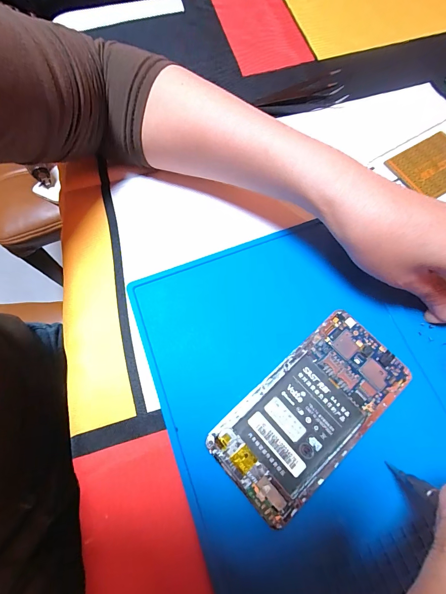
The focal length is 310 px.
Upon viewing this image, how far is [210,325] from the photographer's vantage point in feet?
0.810

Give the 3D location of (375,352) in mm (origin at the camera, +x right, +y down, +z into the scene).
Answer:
(111, 41, 221)

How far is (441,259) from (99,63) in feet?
0.889

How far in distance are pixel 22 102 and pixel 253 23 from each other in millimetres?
312

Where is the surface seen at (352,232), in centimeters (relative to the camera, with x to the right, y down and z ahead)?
(8.1, -4.0, 19.1)

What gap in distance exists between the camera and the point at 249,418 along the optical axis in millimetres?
210

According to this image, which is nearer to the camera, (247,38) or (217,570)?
(217,570)

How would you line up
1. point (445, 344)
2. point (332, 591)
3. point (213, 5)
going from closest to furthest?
1. point (332, 591)
2. point (445, 344)
3. point (213, 5)

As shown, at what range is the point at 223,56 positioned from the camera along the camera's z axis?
35.8 cm

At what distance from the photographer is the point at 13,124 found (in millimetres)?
187

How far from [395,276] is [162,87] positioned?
0.210m

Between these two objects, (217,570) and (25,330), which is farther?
(25,330)

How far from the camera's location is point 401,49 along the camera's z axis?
34.7cm

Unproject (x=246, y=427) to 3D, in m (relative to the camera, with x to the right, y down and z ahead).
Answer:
(0.016, 0.089, 0.208)

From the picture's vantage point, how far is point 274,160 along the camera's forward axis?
0.199m

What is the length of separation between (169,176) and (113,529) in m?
0.277

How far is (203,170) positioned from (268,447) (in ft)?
0.709

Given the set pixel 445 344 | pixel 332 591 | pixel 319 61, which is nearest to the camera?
pixel 332 591

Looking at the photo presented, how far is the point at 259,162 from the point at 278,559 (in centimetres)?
25.3

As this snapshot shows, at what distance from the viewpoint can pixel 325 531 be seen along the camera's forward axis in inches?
7.55

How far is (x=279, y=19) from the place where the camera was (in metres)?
0.355

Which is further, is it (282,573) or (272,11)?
(272,11)

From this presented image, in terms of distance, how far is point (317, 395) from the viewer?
0.216 m
